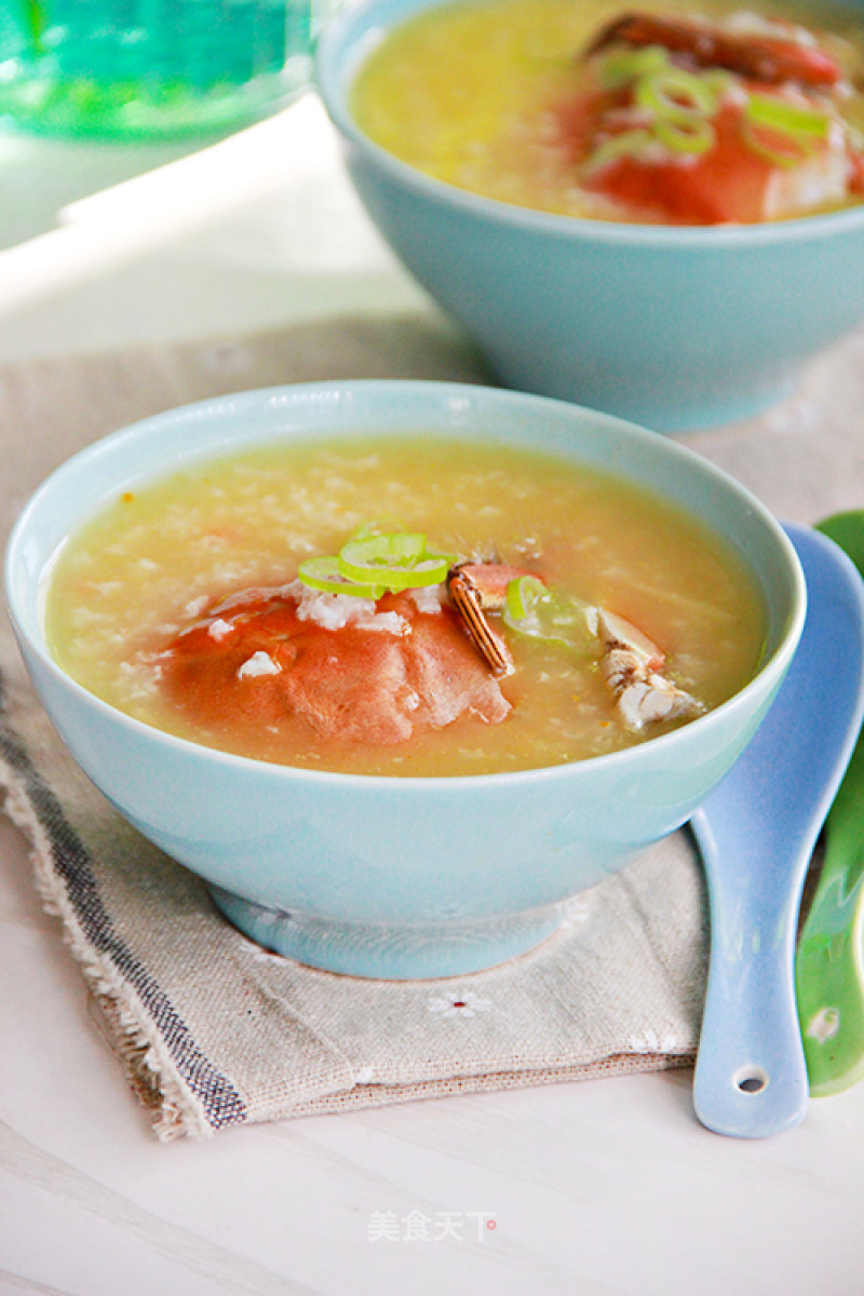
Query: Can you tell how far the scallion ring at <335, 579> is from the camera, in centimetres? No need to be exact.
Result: Maybe 37 centimetres.
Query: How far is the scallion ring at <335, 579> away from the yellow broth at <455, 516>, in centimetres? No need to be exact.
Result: About 4 centimetres, straight-line.
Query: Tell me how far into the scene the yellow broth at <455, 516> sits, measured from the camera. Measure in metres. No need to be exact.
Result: Roughly 0.41 metres.
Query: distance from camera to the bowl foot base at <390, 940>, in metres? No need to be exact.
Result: Estimated at 0.37 metres.
